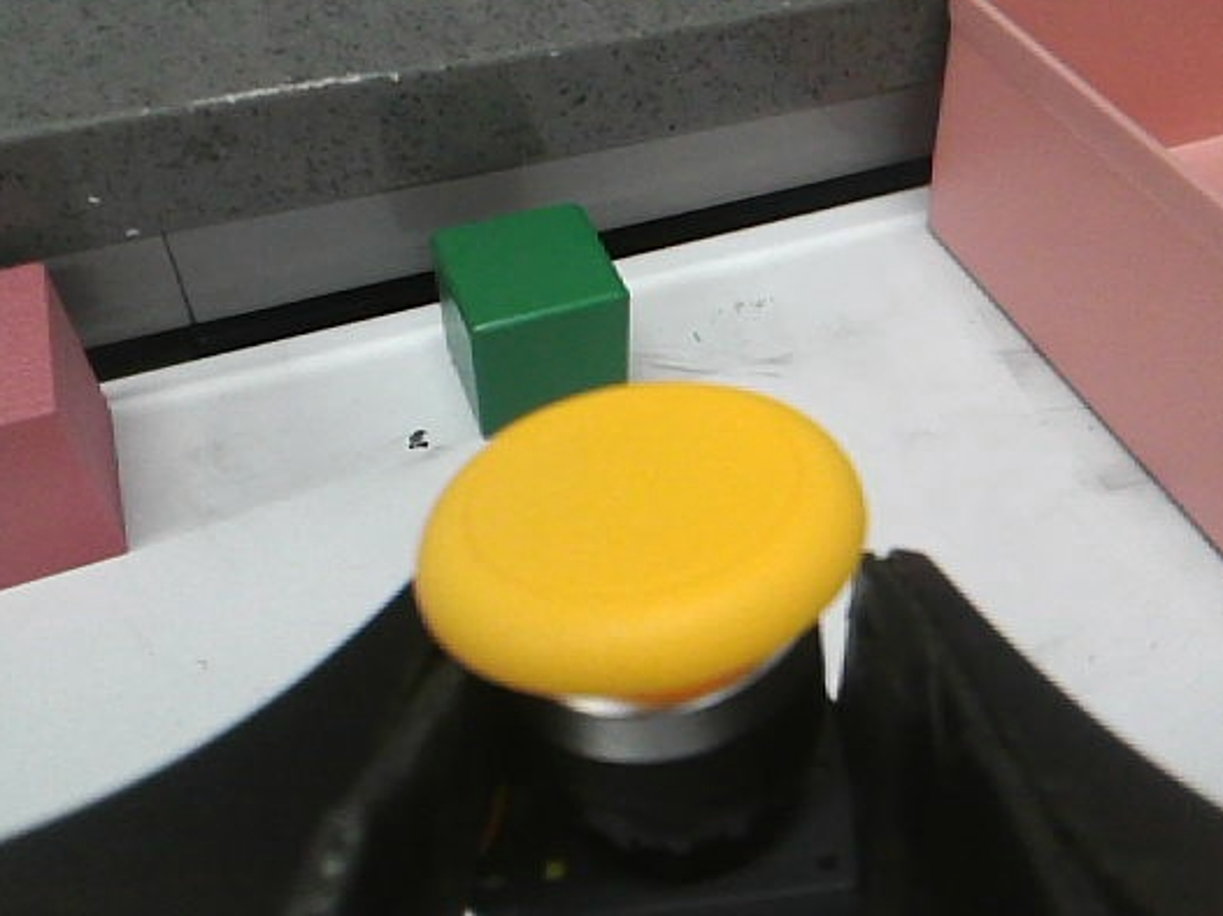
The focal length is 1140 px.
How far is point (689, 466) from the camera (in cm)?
9.9
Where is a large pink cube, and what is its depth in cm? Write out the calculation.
Pixel: (36, 449)
Edges: (40, 266), (40, 575)
Size in the image = 575 - 266 = 309 px
True size ≈ 8.4 cm
Depth = focal length * true size / size in the image = 1140 * 8.4 / 309 = 31.0 cm
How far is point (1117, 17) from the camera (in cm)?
41.9
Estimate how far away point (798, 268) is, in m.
0.43
